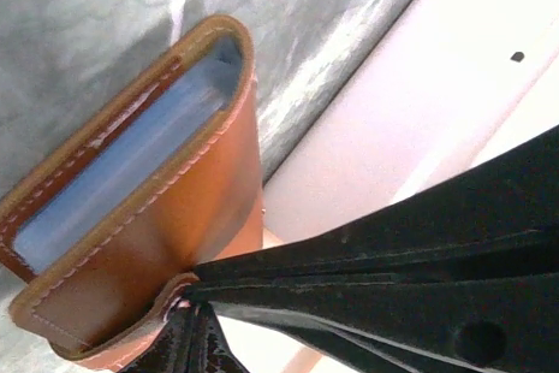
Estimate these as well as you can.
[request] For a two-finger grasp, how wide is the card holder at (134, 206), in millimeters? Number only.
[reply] 67
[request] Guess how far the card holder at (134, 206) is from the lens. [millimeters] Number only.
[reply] 102
